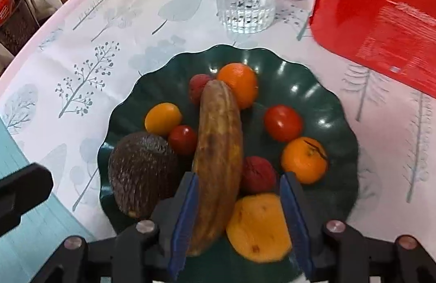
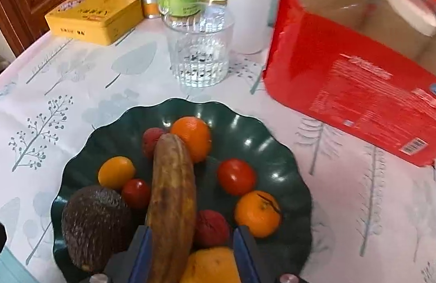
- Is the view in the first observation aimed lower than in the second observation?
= yes
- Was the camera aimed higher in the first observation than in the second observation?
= no
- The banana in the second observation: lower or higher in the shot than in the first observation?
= lower
